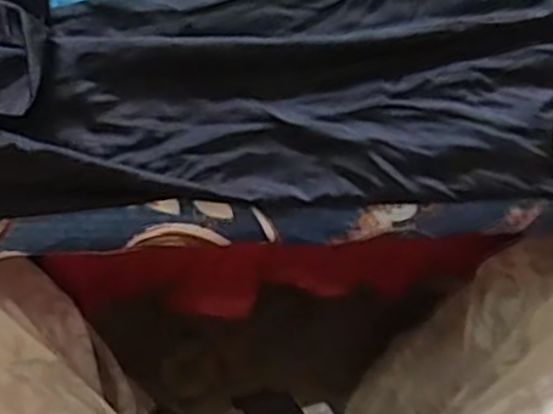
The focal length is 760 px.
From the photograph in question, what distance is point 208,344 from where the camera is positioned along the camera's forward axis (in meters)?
0.85

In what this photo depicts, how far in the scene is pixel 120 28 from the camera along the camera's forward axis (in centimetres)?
43.5

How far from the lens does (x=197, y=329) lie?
84.7 centimetres

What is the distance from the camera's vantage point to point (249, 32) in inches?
17.86

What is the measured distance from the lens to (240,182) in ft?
1.36

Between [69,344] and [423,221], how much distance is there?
0.26m

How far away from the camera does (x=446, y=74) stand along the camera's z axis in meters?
0.46

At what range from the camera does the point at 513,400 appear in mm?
486

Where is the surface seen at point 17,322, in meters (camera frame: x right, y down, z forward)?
(-0.166, 0.072, 0.475)

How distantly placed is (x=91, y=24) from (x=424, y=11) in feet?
0.67

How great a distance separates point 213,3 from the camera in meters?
0.45

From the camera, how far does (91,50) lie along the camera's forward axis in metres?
0.42

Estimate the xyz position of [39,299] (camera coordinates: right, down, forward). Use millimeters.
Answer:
(-166, 63, 519)

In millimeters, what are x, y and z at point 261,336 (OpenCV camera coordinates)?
(-20, 142, 860)
